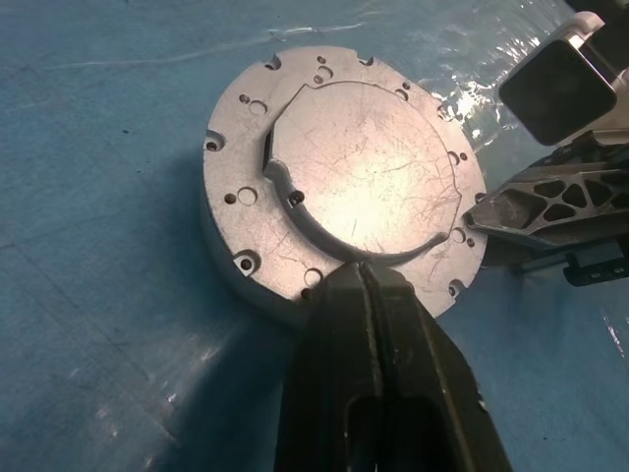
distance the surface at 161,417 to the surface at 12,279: 5.1 cm
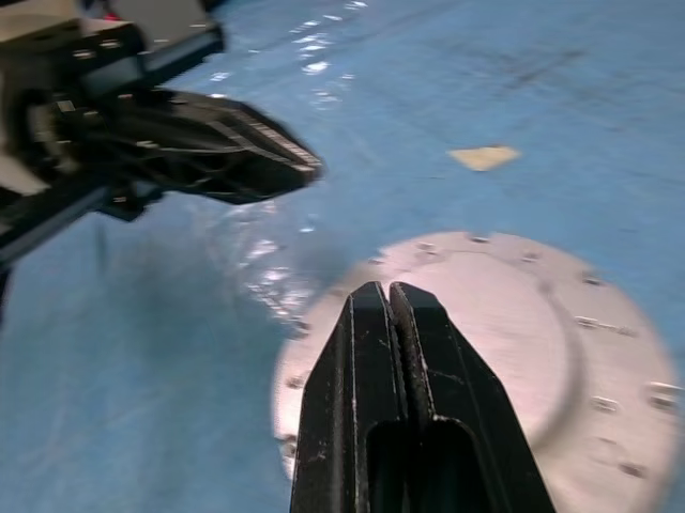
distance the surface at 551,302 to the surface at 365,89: 23.9 cm
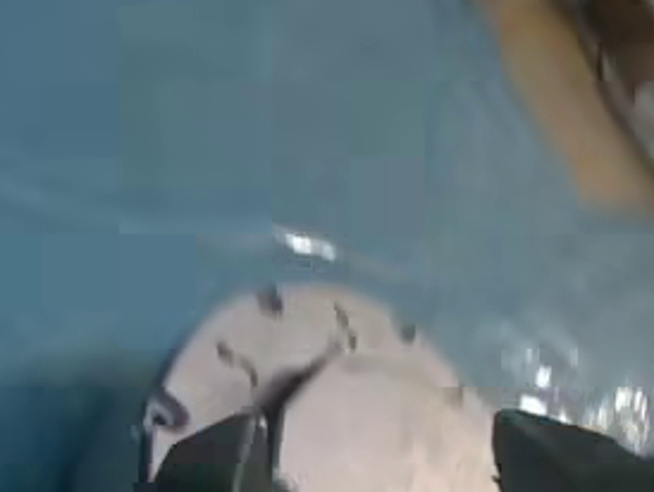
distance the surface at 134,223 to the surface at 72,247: 2.6 cm
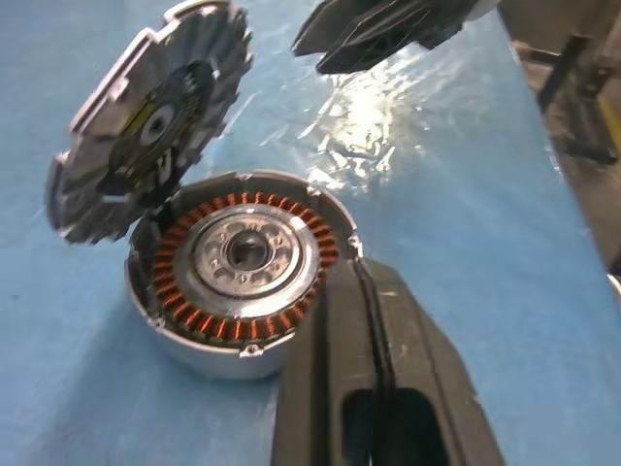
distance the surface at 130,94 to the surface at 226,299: 7.8 cm
